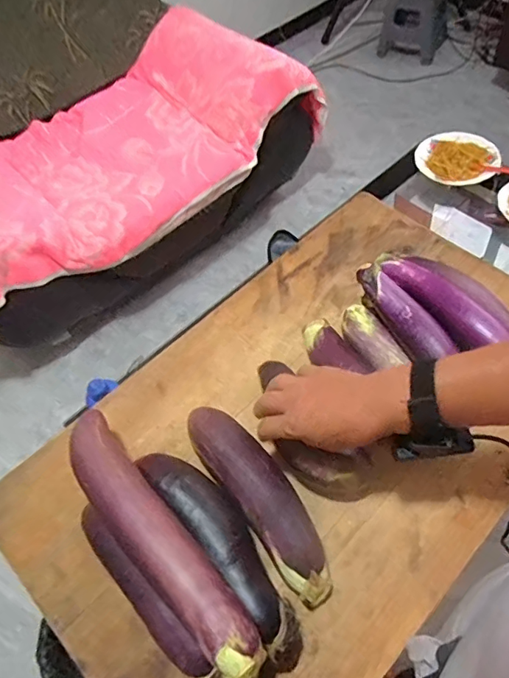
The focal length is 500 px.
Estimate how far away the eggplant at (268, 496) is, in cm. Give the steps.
Opposite edges: (201, 407), (331, 594)
Physical span: about 23.7 cm
Span in the image = sqrt((331 - 201)^2 + (594 - 407)^2) = 228 px
Distance from the camera = focal length * physical span / span in the image = 500 * 23.7 / 228 = 52.0 cm
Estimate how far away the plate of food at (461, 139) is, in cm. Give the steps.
Opposite edges: (413, 157), (501, 157)
Physical span: about 22.6 cm
Span in the image = 501 - 413 = 88 px
Distance from the camera = focal length * physical span / span in the image = 500 * 22.6 / 88 = 128.4 cm
